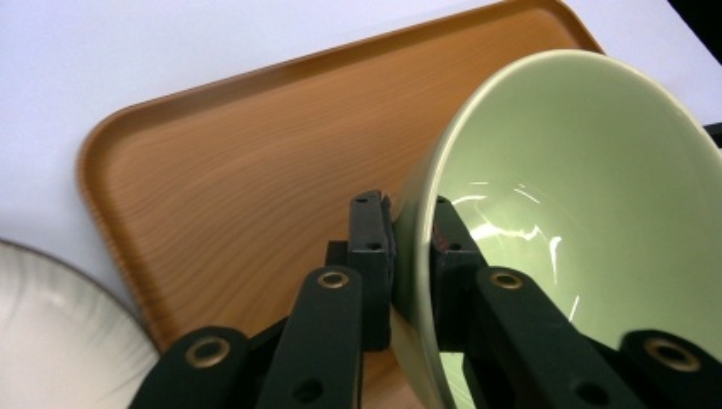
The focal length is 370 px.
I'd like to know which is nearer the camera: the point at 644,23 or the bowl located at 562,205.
bowl located at 562,205
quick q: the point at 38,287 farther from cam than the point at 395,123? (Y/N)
N
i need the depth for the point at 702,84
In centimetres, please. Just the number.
38.9
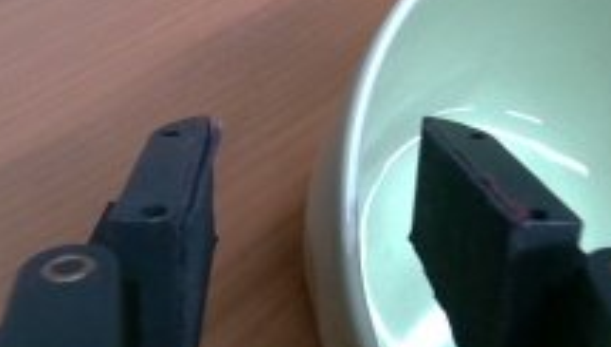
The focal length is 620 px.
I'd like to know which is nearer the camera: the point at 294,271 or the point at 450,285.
point at 450,285
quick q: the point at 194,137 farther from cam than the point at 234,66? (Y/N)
N
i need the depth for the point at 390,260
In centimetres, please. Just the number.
15.1
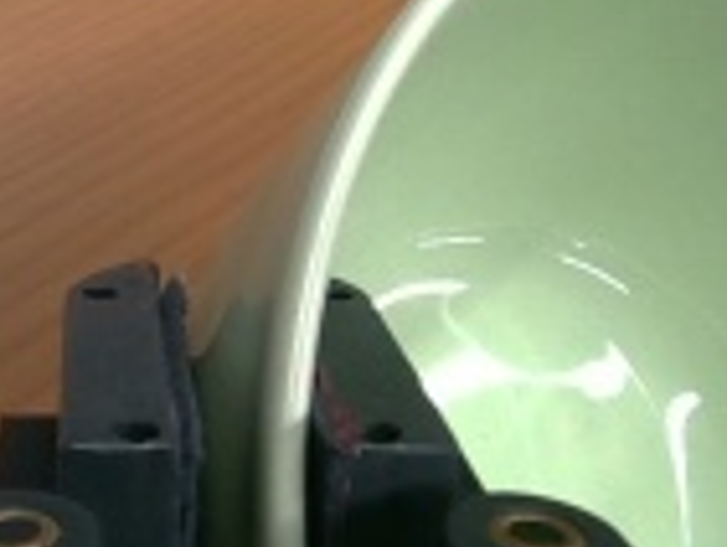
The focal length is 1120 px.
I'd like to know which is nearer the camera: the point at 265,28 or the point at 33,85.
point at 33,85
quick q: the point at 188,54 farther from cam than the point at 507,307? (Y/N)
Y
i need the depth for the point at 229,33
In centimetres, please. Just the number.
22.2
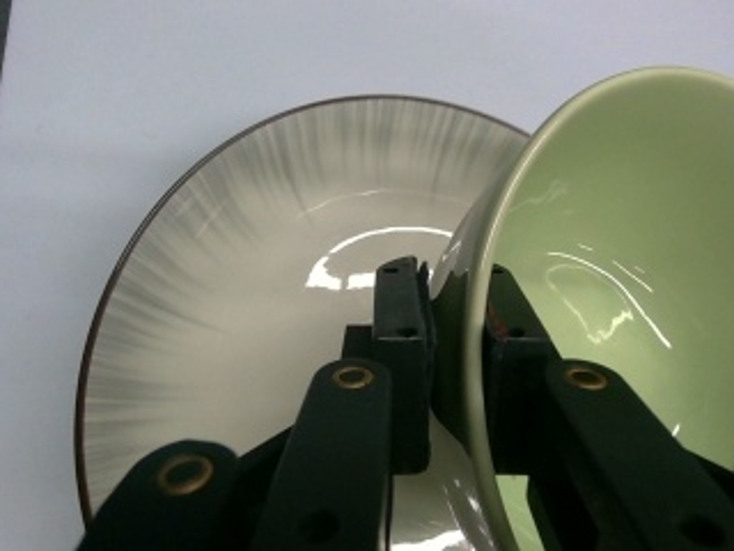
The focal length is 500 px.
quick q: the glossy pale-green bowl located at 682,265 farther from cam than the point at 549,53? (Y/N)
N
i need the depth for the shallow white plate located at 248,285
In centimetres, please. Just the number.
15.2
